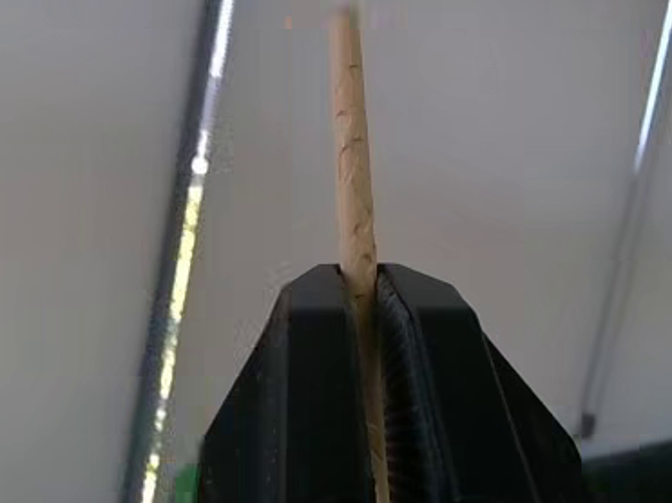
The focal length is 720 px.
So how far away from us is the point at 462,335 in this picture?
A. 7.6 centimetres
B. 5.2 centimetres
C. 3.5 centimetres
A
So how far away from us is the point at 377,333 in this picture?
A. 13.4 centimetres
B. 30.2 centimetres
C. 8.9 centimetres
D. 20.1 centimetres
C
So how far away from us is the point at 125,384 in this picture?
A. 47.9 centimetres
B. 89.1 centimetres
B
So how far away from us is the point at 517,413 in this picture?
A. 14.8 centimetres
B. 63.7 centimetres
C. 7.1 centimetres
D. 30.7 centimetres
C
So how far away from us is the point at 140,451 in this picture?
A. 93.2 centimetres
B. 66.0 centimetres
A
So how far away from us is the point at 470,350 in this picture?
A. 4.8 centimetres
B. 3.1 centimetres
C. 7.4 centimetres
C
